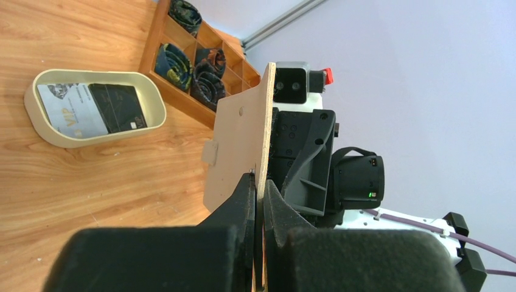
[request] To get rid of the oval beige tray seen at 104,139 with a single half-width crop, which side should I cut away, left or right?
[reply] left
[request] Compared with the left side of the image, does the right side show more or less of the wooden compartment box seen at 177,93?
[reply] less
[request] If the image centre were the origin and the x-axis pointed right, would the wooden compartment box seen at 177,93's x value be negative or positive?
[reply] negative
